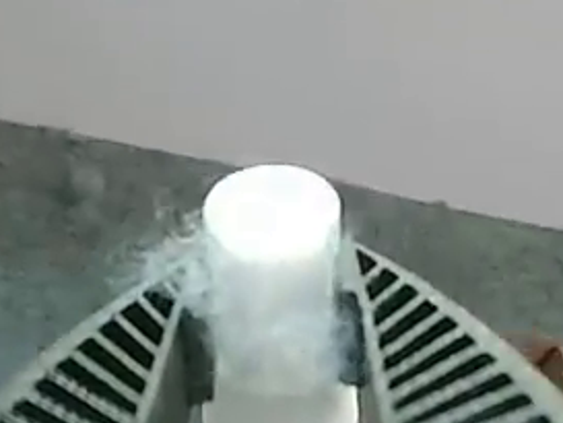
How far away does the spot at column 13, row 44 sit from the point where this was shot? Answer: about 50.7 centimeters
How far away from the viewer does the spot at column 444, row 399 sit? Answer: about 10.0 centimeters
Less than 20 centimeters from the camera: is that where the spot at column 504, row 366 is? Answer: yep
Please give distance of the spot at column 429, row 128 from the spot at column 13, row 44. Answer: about 24.7 centimeters
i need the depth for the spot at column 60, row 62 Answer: about 51.6 centimeters
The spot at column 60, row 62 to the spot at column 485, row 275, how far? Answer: about 27.4 centimeters
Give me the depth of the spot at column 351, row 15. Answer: about 50.6 centimeters
